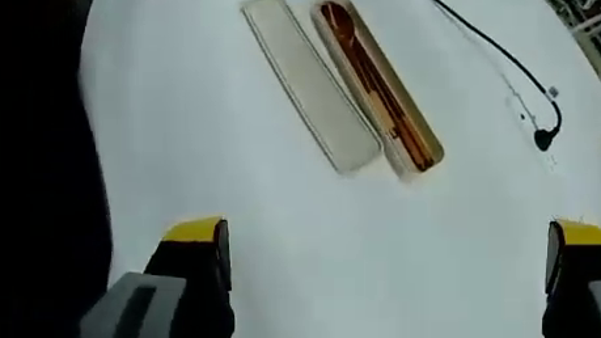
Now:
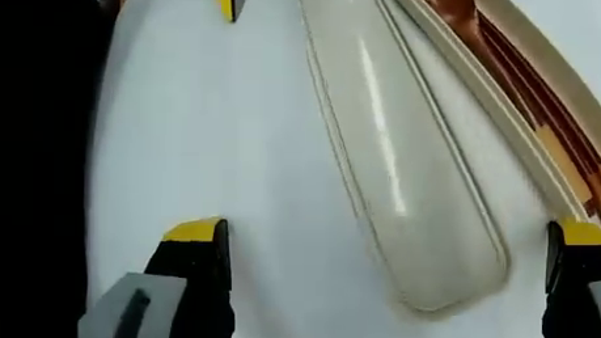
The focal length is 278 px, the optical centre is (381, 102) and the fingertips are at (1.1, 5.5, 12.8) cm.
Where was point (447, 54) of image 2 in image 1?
[335, 56]
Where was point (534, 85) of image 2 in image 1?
[372, 71]
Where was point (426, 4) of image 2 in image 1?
[331, 32]
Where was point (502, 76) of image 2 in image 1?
[358, 68]
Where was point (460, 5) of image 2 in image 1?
[347, 31]
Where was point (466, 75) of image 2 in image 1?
[341, 67]
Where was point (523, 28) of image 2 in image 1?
[373, 43]
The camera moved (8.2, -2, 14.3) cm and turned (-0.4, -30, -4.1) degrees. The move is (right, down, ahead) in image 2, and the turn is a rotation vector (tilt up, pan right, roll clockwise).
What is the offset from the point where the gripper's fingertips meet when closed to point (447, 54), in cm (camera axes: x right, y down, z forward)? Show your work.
In image 1: (335, 56)
Lens distortion: too large to triangulate
Estimated depth ≈ 15.1 cm
Right of the camera = (x − centre x) × depth / focal length = (447 − 381) × 15.1 / 278 = 3.6 cm
Down from the camera = (y − centre y) × depth / focal length = (54 − 102) × 15.1 / 278 = -2.6 cm
Offset = (right, down, depth) − fingertips = (3.6, -2.6, 15.1) − (1.1, 5.5, 12.8) = (2.5, -8.1, 2.3) cm
If I closed now, would that point be between the fingertips? no
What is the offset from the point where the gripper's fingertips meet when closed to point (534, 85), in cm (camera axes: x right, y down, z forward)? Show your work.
In image 1: (372, 71)
Lens distortion: too large to triangulate
Estimated depth ≈ 13.3 cm
Right of the camera ≈ 8.2 cm
Down from the camera ≈ -0.9 cm
Offset = (right, down, depth) − fingertips = (8.2, -0.9, 13.3) − (1.1, 5.5, 12.8) = (7.1, -6.4, 0.5) cm
If I closed now, would that point be between the fingertips? no
